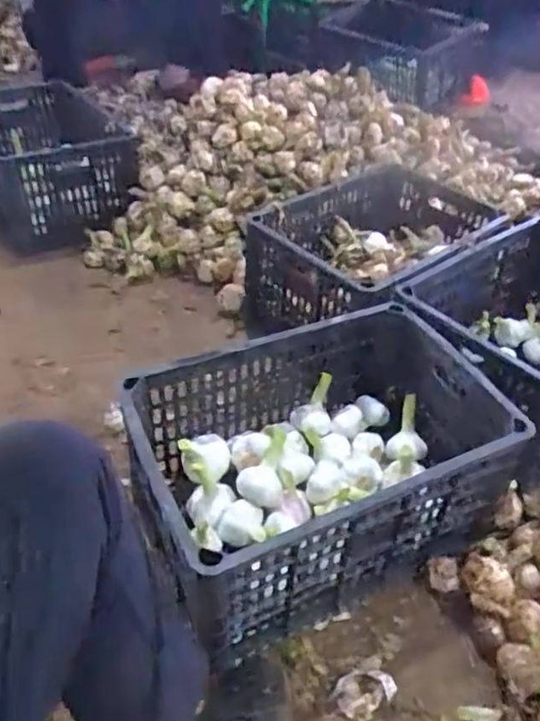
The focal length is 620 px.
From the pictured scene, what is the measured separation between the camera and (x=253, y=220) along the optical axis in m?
1.103

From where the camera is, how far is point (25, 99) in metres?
1.540

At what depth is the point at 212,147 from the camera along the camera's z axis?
140.3cm

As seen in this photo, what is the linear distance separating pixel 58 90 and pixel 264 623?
141.7 centimetres

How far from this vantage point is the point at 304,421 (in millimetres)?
923

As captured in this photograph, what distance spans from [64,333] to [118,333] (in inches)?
4.40

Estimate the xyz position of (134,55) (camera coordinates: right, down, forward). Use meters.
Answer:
(-0.455, -1.023, 2.070)

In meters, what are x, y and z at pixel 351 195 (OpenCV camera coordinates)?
(0.176, -0.357, 1.325)

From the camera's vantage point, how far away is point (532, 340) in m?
1.144

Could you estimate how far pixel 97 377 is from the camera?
3.960ft

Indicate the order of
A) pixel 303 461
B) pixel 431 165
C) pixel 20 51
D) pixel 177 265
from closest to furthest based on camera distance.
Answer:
pixel 303 461
pixel 177 265
pixel 431 165
pixel 20 51

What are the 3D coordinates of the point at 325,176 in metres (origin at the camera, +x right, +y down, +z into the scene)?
(0.123, -0.410, 1.363)

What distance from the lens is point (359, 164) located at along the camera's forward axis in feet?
4.925

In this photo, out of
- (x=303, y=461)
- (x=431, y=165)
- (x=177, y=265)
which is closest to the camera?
(x=303, y=461)

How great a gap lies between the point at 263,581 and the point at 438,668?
10.04 inches

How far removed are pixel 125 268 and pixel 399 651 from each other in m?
0.893

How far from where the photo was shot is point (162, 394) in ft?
2.660

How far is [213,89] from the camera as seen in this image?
143.9 centimetres

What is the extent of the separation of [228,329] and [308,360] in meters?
0.353

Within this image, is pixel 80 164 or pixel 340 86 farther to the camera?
pixel 340 86

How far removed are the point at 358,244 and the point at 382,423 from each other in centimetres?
42.5

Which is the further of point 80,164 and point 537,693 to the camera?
point 80,164
